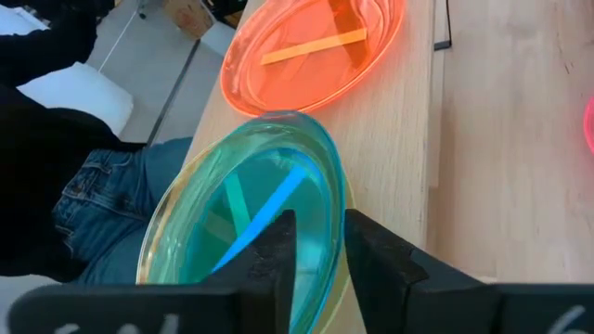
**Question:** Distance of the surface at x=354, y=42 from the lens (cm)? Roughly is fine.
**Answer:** It's about 22 cm away.

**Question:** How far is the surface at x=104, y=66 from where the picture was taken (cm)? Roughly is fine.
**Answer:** 287 cm from the camera.

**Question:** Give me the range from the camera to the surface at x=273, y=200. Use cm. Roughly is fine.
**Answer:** Looks like 19 cm.

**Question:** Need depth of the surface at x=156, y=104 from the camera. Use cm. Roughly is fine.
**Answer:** I'd say 212 cm.

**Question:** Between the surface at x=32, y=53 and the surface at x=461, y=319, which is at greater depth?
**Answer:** I'd go with the surface at x=32, y=53.

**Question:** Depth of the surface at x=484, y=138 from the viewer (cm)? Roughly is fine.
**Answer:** It's 29 cm away.

